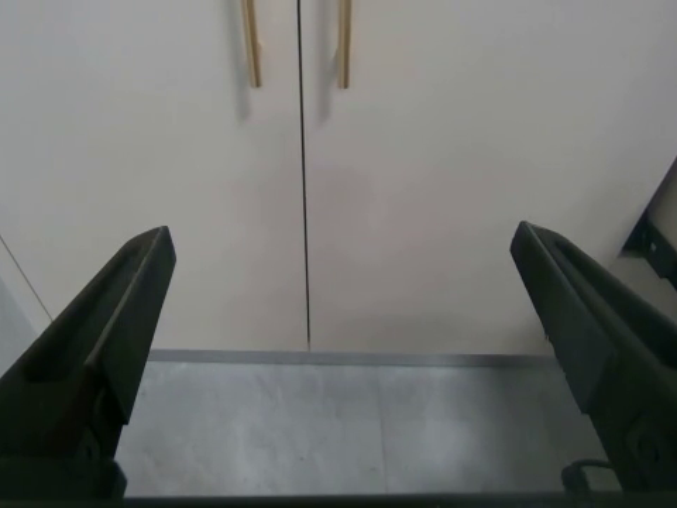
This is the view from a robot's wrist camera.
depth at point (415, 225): 0.592 meters
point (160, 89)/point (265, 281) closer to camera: point (160, 89)
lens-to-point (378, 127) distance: 0.507 meters
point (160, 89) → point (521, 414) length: 0.741 meters
